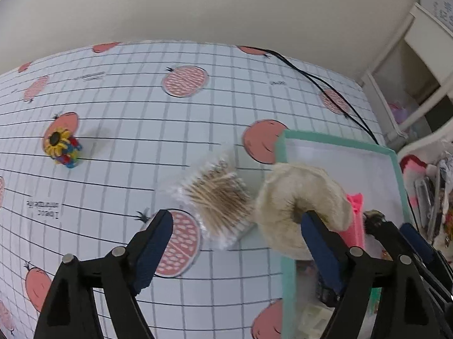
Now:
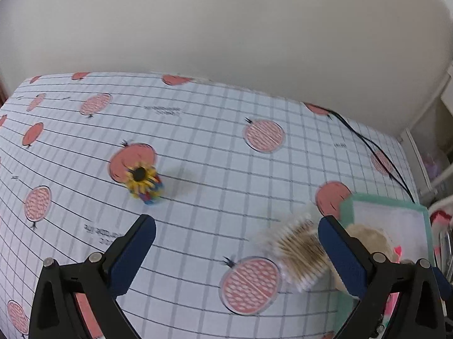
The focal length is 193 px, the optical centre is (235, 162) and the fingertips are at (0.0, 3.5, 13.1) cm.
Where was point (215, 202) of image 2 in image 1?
[128, 154]
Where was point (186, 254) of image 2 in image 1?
[103, 212]
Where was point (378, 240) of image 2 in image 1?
[316, 182]
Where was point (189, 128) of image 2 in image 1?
[110, 88]
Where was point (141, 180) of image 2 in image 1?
[56, 144]
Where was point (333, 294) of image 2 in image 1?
[273, 254]
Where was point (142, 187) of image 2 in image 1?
[56, 150]
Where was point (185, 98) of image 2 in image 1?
[110, 61]
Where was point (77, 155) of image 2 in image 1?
[20, 139]
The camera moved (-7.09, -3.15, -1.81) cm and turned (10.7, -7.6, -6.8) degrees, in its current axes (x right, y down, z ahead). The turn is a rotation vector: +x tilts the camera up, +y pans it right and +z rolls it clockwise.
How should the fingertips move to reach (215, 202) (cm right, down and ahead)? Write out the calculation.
Same point in image 1: (128, 154)
Lens distortion: too large to triangulate
Depth ≈ 22.5 cm
Right of the camera = (x − centre x) × depth ÷ focal length = (215 − 235) × 22.5 ÷ 193 = -2.3 cm
Down from the camera = (y − centre y) × depth ÷ focal length = (202 − 162) × 22.5 ÷ 193 = 4.7 cm
Offset = (right, down, depth) − fingertips = (-2.3, 4.7, 22.5) − (0.0, 3.5, 13.1) = (-2.3, 1.2, 9.4) cm
Between the fingers? no
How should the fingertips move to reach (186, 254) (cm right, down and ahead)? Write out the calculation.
Same point in image 1: (103, 212)
Lens distortion: too large to triangulate
Depth ≈ 18.6 cm
Right of the camera ≈ -5.2 cm
Down from the camera ≈ 9.9 cm
Offset = (right, down, depth) − fingertips = (-5.2, 9.9, 18.6) − (0.0, 3.5, 13.1) = (-5.2, 6.4, 5.5) cm
Between the fingers? no
